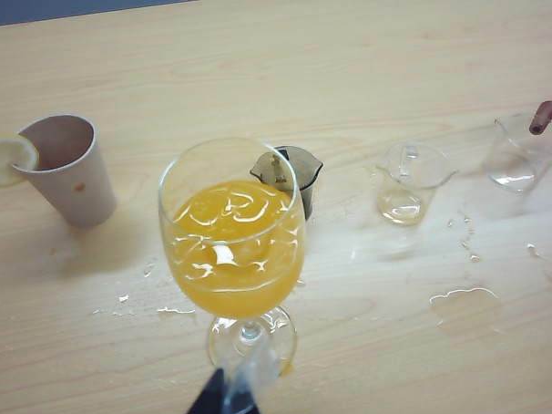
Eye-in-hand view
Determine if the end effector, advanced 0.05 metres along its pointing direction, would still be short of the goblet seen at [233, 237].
yes

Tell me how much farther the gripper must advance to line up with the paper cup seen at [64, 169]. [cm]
25.8 centimetres

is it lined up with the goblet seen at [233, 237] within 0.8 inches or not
no

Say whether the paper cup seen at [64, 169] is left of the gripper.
yes

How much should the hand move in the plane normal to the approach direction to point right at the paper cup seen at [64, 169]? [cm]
16.4 centimetres to the left / 5.2 centimetres down

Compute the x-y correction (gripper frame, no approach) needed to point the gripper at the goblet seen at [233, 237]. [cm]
1.0 centimetres to the left / 3.3 centimetres down

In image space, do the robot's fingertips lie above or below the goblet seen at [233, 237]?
below

